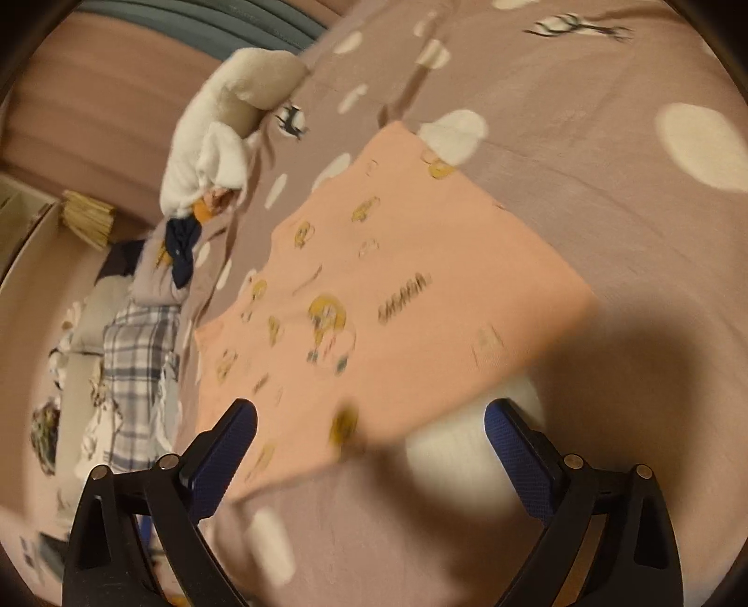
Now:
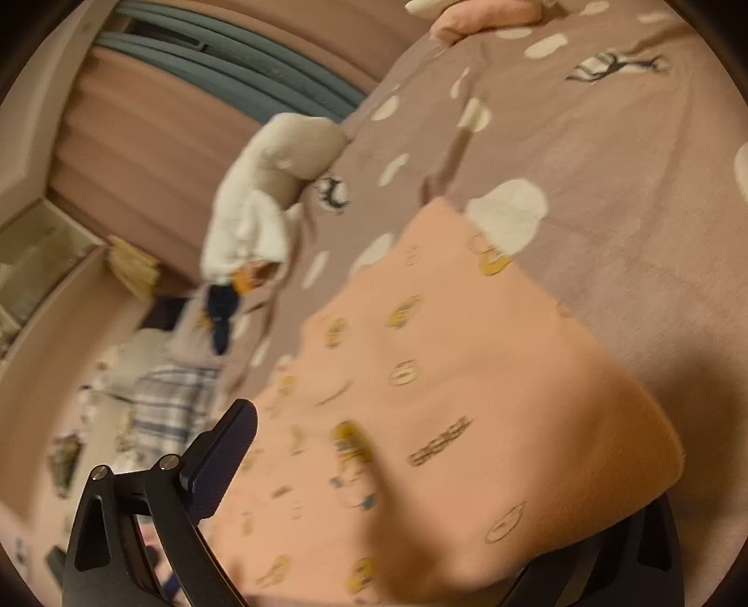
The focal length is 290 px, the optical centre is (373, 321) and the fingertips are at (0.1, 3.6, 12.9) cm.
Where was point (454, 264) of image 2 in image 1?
[409, 170]
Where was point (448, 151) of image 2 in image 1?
[406, 83]
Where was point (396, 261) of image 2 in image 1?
[357, 171]
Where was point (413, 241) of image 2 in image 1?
[372, 155]
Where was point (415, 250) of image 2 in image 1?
[374, 162]
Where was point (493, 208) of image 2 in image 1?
[441, 130]
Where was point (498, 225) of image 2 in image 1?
[445, 143]
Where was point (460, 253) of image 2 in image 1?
[413, 162]
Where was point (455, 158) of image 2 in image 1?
[412, 90]
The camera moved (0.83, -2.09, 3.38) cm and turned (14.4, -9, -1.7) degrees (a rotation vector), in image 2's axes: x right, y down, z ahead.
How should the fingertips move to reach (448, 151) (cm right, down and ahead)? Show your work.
Match in image 1: (406, 83)
Lens distortion: too large to triangulate
Depth by eye ~ 22.2 cm
Right of the camera ~ 6.8 cm
Down from the camera ~ -15.3 cm
Offset = (right, down, depth) - fingertips = (6.8, -15.3, 22.2) - (0.1, 3.6, 12.9) = (6.7, -18.9, 9.3) cm
Would the fingertips close on that exact spot? no
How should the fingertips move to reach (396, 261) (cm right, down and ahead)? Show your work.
Match in image 1: (357, 171)
Lens distortion: too large to triangulate
Depth by eye ~ 20.7 cm
Right of the camera = (x - centre x) * depth / focal length = (396 - 373) * 20.7 / 290 = 1.6 cm
Down from the camera = (y - centre y) * depth / focal length = (261 - 321) * 20.7 / 290 = -4.3 cm
Offset = (right, down, depth) - fingertips = (1.6, -4.3, 20.7) - (0.1, 3.6, 12.9) = (1.5, -7.9, 7.8) cm
Would the fingertips close on that exact spot? no
